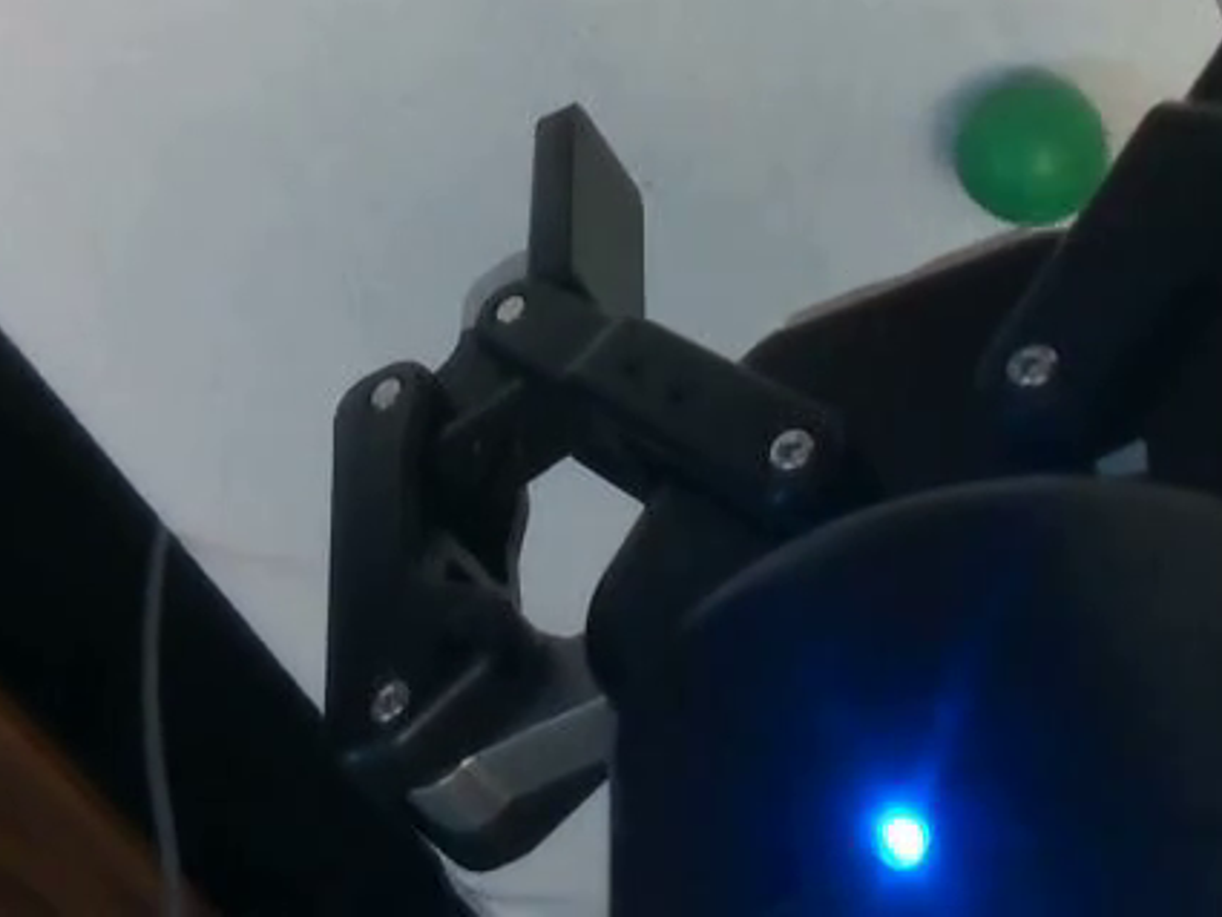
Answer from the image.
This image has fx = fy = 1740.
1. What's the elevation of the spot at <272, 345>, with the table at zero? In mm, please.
0mm.
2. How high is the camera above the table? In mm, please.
427mm.
